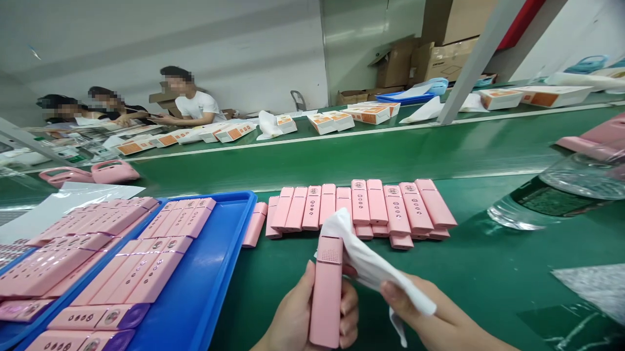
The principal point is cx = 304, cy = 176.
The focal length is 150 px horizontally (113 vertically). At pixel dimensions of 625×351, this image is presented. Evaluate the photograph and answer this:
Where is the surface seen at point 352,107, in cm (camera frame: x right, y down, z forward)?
(27.3, -51.7, 86.8)

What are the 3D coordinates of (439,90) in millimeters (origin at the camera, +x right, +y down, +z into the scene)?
(851, -719, 961)

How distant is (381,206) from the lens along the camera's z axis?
275 millimetres

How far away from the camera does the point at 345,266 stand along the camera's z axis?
0.187 meters

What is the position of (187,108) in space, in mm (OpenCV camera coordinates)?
(-1179, -901, 1532)

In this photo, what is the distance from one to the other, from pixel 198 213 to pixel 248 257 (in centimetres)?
17.4

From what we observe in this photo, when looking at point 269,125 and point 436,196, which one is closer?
point 436,196

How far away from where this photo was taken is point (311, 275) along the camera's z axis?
0.562 ft

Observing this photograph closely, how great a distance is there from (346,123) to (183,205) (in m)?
0.740

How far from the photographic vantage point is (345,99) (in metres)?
2.450

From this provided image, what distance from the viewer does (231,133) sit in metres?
0.817

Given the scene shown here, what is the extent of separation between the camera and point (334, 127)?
0.733 metres

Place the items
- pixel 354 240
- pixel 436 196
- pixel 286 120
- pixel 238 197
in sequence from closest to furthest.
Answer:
pixel 354 240 → pixel 436 196 → pixel 238 197 → pixel 286 120

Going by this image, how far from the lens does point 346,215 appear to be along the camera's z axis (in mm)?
216

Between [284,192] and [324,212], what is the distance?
0.109 metres

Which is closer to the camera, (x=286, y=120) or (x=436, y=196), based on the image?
(x=436, y=196)

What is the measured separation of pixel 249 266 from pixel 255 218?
110 millimetres

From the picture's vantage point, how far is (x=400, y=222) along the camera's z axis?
0.804 feet

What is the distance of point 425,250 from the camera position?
0.832 ft

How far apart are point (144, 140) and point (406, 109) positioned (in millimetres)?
1624

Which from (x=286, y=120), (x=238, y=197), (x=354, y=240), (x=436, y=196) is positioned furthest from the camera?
(x=286, y=120)

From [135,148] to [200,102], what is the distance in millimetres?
879

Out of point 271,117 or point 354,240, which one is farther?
point 271,117
